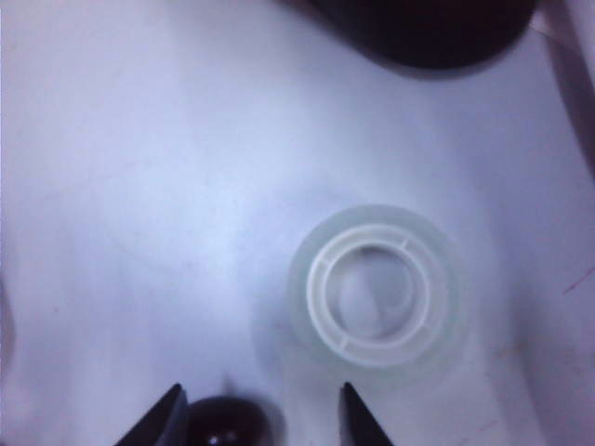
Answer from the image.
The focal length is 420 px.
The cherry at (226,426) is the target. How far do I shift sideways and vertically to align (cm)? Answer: 1.1 to the left / 2.1 down
